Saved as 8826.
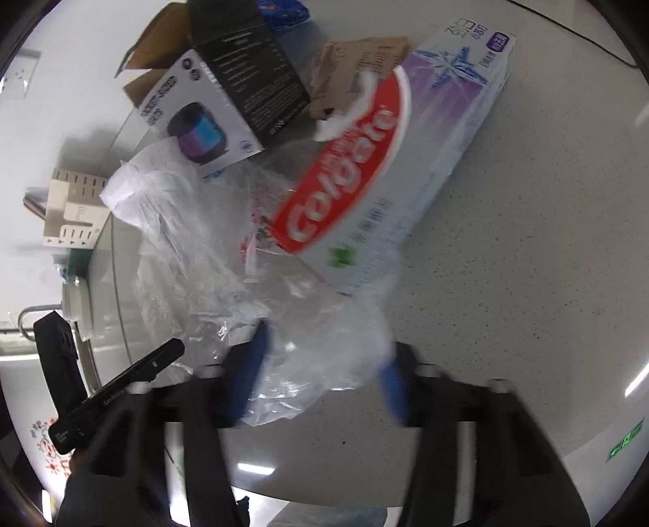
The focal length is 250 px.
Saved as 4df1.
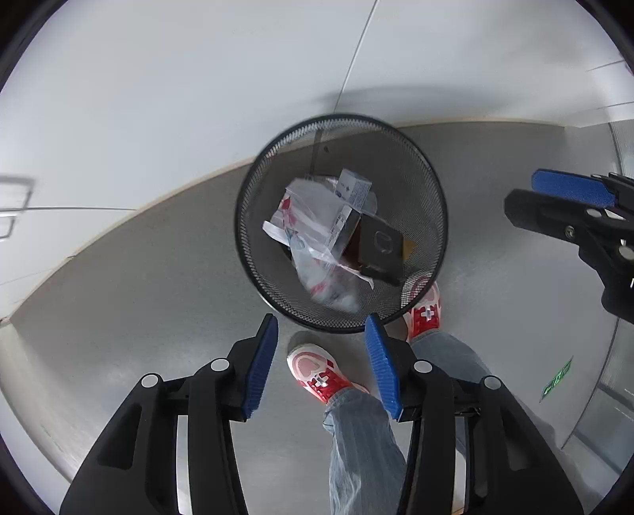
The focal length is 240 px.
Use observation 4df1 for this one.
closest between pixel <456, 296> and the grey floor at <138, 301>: The grey floor at <138, 301>
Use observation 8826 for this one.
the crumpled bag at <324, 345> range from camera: 14.1cm
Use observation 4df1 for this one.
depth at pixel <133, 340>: 43.3cm
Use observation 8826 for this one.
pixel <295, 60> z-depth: 16.4cm
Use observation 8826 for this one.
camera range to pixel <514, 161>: 10.1cm
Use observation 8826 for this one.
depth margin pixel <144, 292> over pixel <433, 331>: 13.3cm
